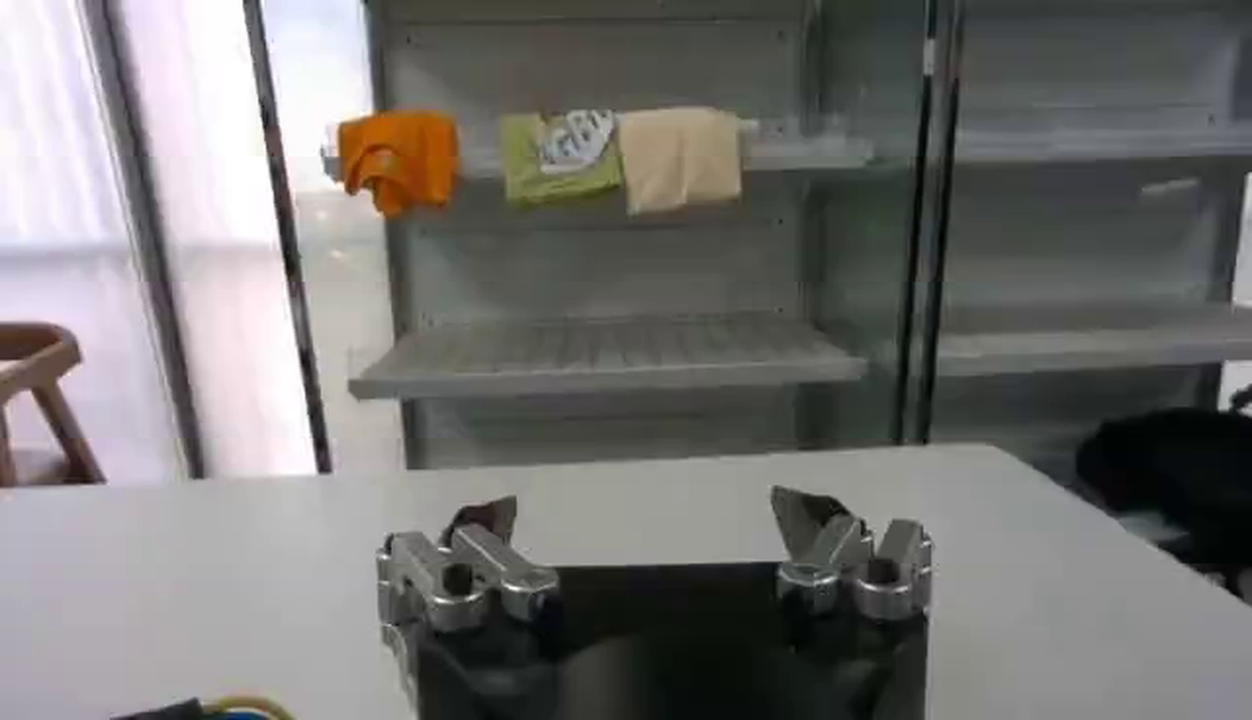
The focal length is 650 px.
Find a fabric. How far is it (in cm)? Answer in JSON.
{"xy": [398, 145], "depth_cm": 100.4}
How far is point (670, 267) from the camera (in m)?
1.45
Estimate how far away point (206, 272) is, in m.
1.65
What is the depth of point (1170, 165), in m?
1.42
